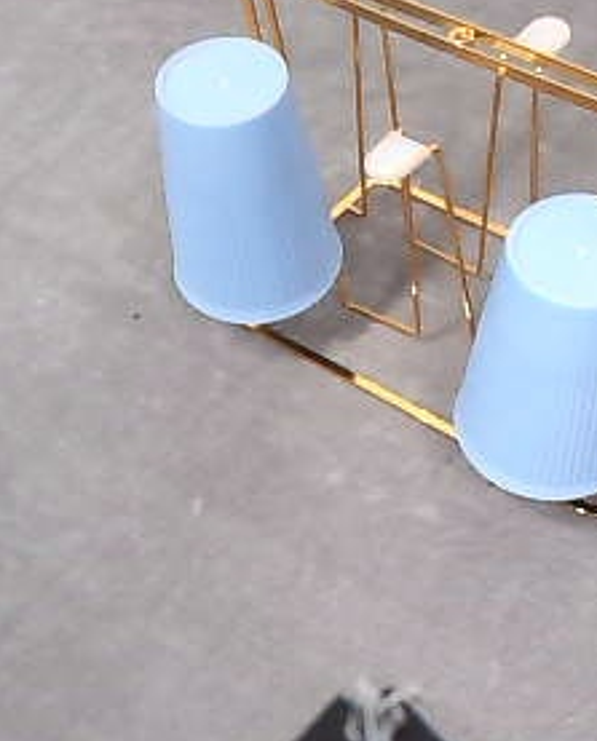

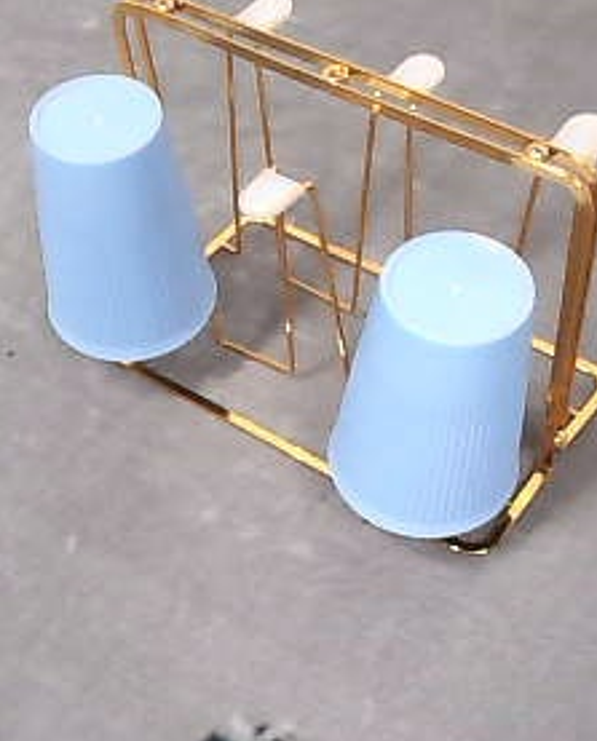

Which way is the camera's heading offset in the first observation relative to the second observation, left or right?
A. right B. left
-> B
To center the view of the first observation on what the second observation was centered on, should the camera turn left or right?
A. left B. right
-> B
